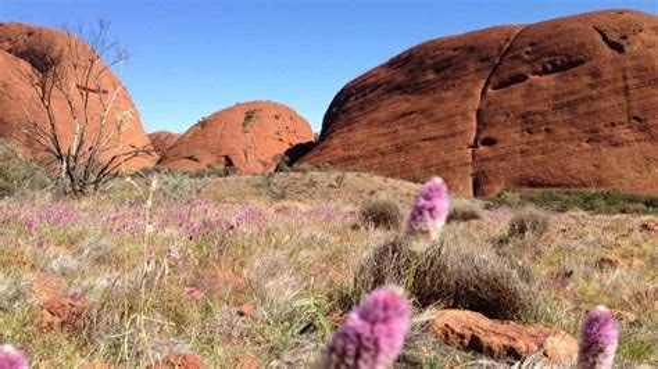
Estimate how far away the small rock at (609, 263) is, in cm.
700.0
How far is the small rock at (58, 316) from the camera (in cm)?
301.0
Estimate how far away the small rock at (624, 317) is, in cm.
446.1
